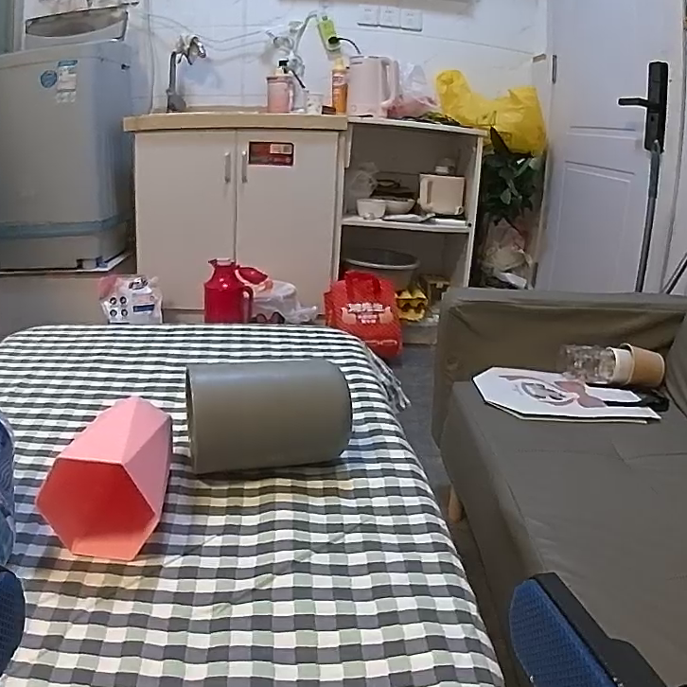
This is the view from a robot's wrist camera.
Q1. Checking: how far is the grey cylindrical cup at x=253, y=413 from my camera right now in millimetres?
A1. It's roughly 359 millimetres from the lens.

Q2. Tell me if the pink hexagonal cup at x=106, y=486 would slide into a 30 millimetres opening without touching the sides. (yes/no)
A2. no

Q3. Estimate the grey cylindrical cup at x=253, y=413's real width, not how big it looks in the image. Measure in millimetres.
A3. I'd say 69 millimetres.

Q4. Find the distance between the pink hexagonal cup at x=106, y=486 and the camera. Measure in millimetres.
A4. Roughly 291 millimetres.

